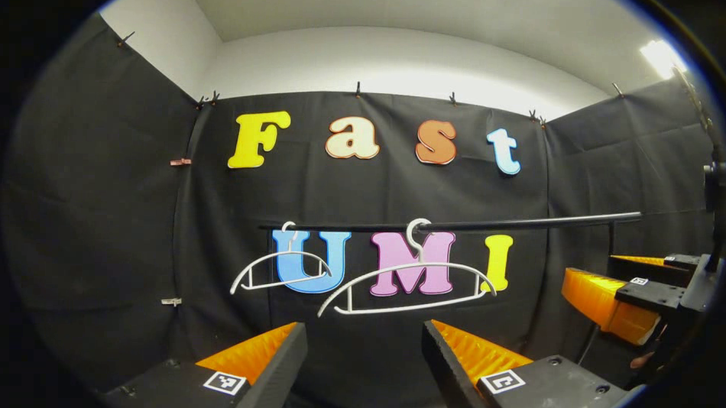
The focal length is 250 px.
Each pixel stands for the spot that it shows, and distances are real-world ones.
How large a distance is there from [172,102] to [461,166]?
4.833 ft

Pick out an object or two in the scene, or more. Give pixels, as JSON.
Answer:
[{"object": "smaller hanger", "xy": [280, 270]}, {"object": "larger hanger", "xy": [409, 289]}, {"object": "black rail", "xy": [524, 224]}]

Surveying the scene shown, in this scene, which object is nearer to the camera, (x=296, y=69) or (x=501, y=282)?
(x=501, y=282)

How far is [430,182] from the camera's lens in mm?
1022

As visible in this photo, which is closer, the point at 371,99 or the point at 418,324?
the point at 418,324

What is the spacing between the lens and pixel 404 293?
92.7 cm

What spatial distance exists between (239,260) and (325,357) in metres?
0.605

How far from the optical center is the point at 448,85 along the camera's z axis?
49.57 inches

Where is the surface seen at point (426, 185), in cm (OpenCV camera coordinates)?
(27.3, -9.3, 102.0)

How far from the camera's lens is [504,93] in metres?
1.255

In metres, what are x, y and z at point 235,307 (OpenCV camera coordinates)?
(-0.559, 0.506, 0.875)

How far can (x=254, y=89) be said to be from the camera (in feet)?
3.802

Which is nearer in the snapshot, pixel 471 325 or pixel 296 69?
pixel 471 325

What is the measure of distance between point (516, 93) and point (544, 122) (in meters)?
0.333

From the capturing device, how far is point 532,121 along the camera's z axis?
1.083 meters

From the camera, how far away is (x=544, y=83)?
128.2cm

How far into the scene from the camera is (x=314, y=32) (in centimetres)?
134.5

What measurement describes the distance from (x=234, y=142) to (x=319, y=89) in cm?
54.7
